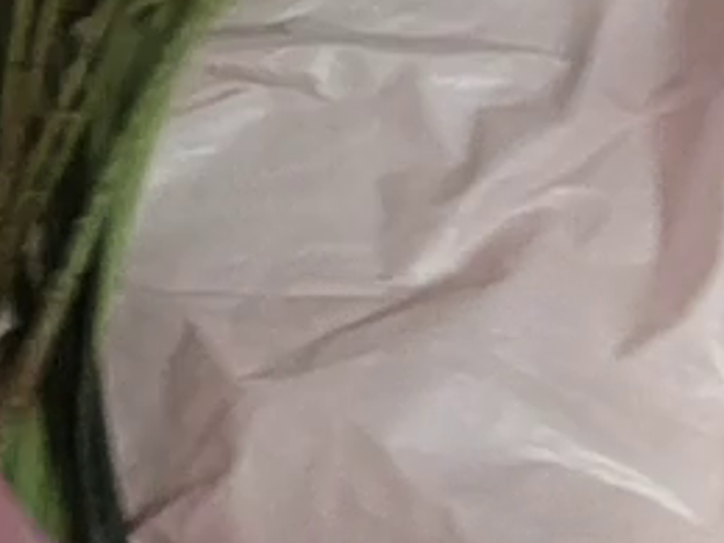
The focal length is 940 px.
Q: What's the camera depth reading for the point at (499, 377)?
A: roughly 16.6 cm
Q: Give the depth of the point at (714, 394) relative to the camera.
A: roughly 16.0 cm
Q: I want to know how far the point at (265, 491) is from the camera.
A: roughly 16.2 cm
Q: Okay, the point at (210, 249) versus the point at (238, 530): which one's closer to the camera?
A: the point at (238, 530)
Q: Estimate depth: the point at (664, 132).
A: roughly 18.2 cm
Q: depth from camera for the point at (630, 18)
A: roughly 19.5 cm
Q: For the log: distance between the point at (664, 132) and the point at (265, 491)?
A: roughly 10.5 cm
